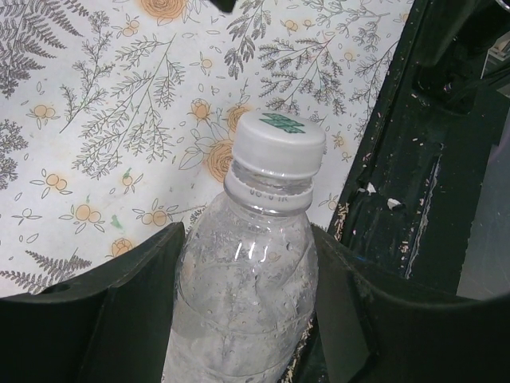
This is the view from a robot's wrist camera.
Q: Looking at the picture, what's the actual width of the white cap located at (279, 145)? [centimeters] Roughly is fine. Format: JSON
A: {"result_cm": 3}
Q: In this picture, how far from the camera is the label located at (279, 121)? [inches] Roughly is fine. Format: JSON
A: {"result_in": 4}
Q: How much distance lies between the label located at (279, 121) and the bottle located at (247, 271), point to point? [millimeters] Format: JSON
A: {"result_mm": 51}
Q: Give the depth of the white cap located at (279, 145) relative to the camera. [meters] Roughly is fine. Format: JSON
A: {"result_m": 0.09}
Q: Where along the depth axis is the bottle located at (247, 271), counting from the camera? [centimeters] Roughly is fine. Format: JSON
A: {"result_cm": 11}
